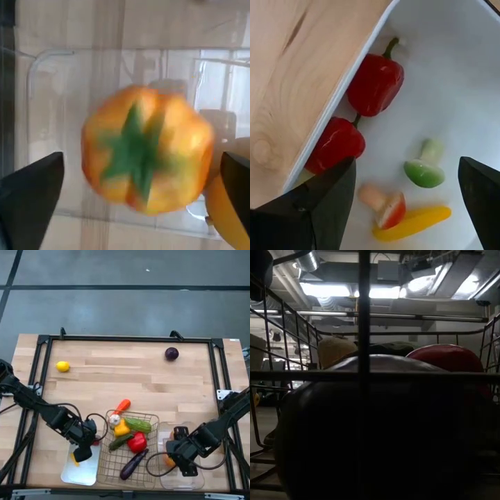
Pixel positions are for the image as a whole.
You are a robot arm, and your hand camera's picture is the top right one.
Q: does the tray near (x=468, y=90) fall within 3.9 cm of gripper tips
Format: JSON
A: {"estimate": false}
